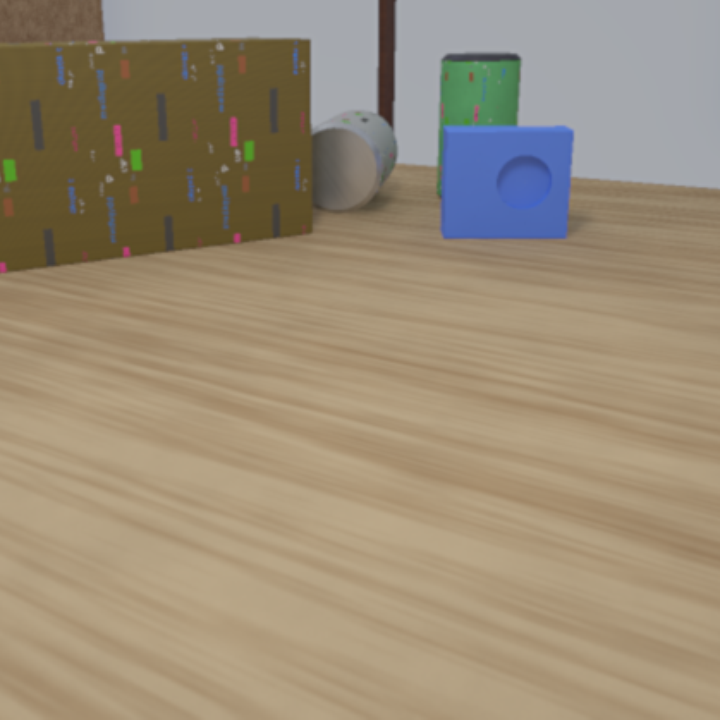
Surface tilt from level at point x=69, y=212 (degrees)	90
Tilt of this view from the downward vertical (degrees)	69
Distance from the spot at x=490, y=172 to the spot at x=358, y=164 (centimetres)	12.3
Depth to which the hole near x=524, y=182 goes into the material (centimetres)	0.7
